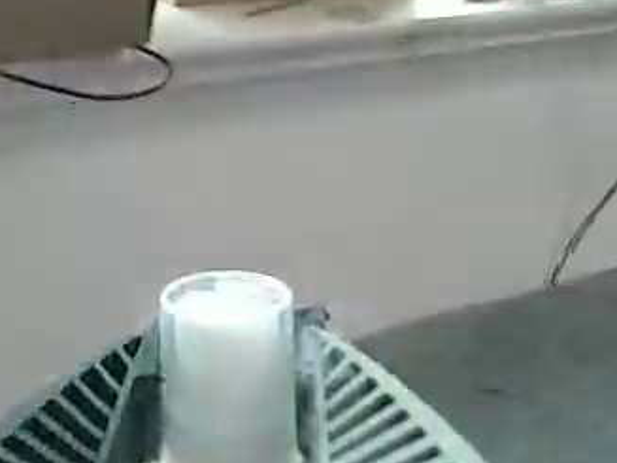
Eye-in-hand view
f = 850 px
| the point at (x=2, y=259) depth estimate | 49.0 cm |
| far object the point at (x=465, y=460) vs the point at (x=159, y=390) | The point at (x=159, y=390) |
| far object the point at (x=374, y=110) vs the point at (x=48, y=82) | The point at (x=374, y=110) |
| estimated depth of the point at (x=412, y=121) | 62.9 cm |
